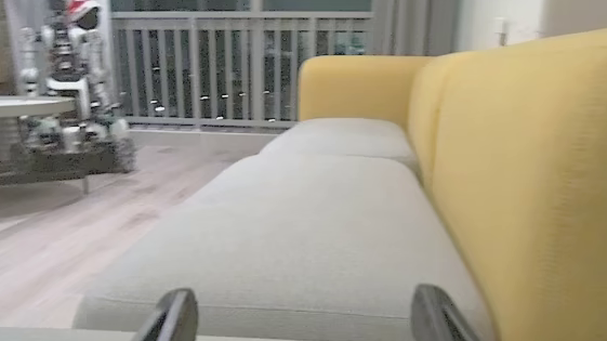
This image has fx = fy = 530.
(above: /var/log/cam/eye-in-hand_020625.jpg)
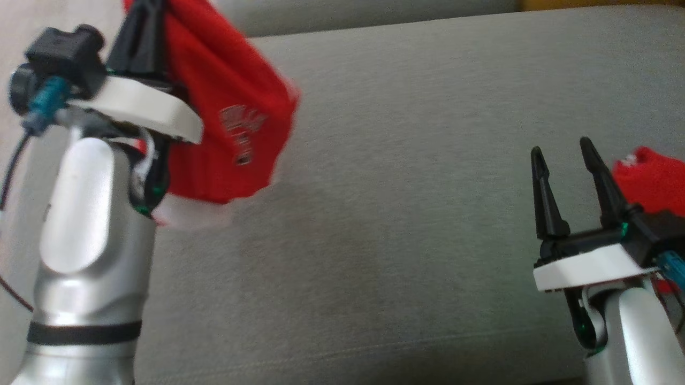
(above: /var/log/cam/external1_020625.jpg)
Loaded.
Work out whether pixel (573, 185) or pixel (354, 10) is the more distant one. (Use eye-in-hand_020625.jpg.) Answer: pixel (354, 10)
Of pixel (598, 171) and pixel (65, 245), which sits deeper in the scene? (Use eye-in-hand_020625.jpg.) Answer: pixel (65, 245)
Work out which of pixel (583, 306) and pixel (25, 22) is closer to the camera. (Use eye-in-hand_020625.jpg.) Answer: pixel (583, 306)
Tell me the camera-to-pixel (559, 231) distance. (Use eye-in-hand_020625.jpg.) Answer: 59.1 cm
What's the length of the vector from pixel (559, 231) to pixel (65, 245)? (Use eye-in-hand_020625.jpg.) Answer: 174.6 cm
